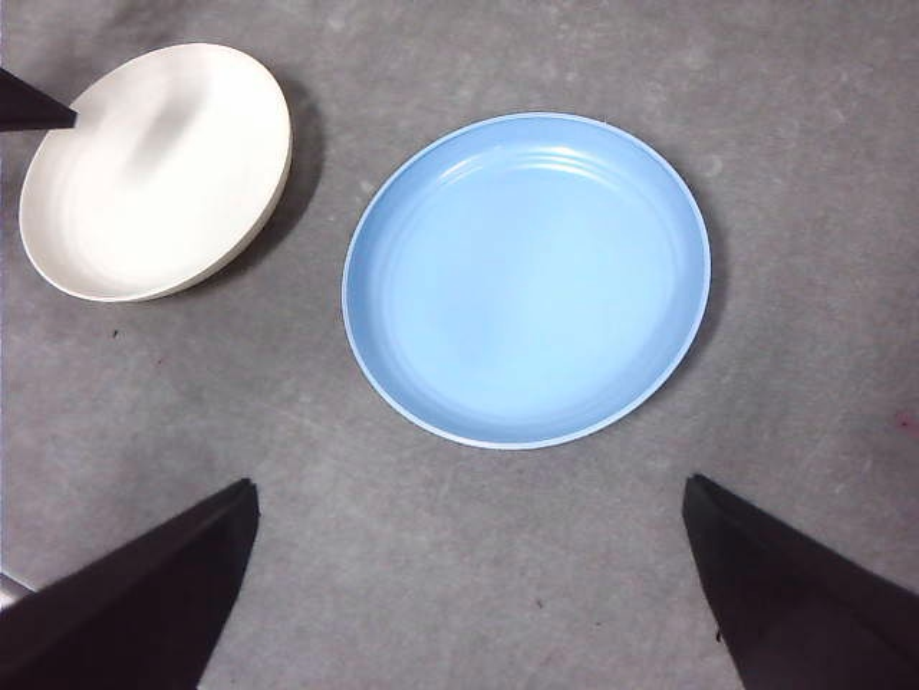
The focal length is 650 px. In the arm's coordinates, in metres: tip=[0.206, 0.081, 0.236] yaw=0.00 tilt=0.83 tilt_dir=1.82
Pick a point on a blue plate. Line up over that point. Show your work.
Blue plate: pixel (527, 266)
Going straight down, the gripper lands at: (584, 586)
Gap right in the picture ≈ -0.020 m
Gap up in the picture ≈ 0.172 m
Picture right, in the arm's axes = (cos(yaw), sin(yaw)) = (cos(0.00), sin(0.00)) = (1.000, 0.000)
Picture up, in the arm's axes = (-sin(yaw), cos(yaw)) = (0.000, 1.000)
Move = gap right · picture right + gap up · picture up = -0.020 · (1.000, 0.000) + 0.172 · (0.000, 1.000) = (-0.020, 0.172) m
Goal = tip + move = (0.206, 0.081) + (-0.020, 0.172) = (0.186, 0.253) m
Distance to move = √((-0.020)² + 0.172²) = 0.173 m
Lined up before the move (within 0.02 m)? 0.173 ≥ 0.02, so no
